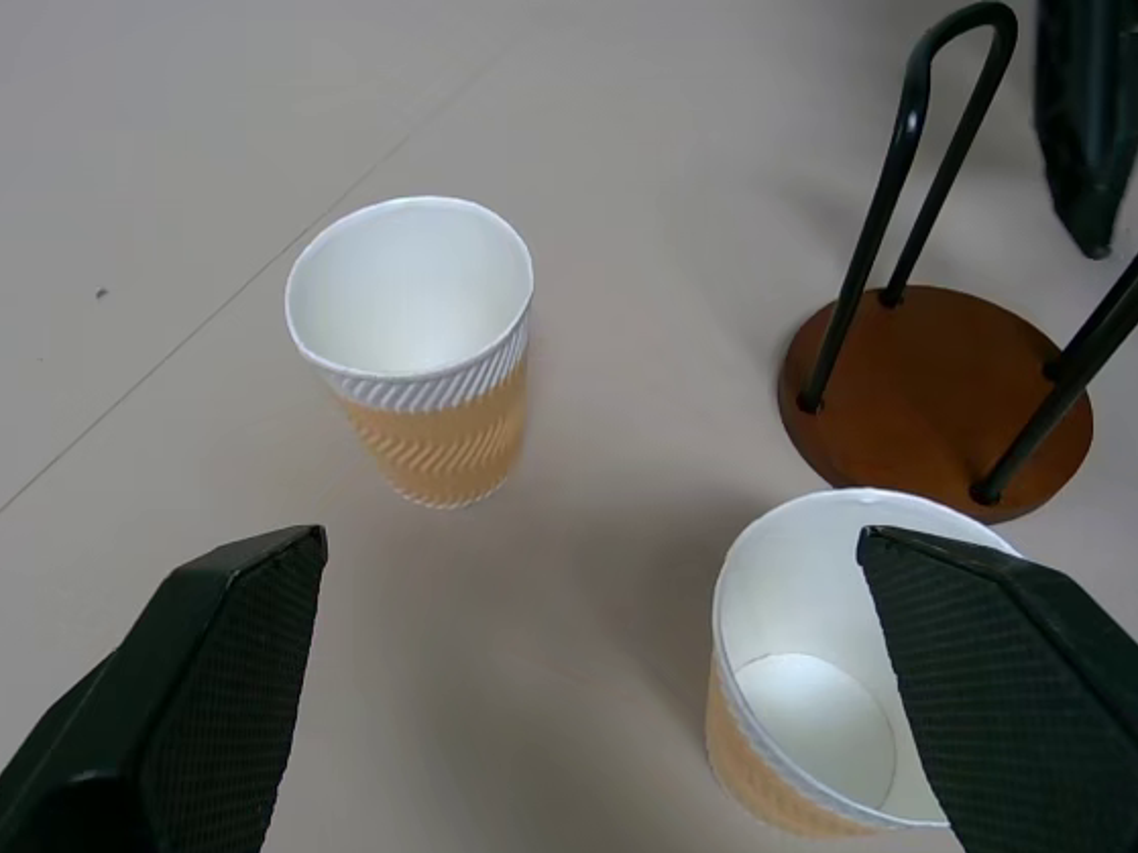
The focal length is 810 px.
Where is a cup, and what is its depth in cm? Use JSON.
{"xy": [410, 296], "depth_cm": 26.2}
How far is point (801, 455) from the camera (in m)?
0.287
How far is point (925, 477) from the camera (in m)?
0.268
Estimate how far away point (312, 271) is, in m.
0.240
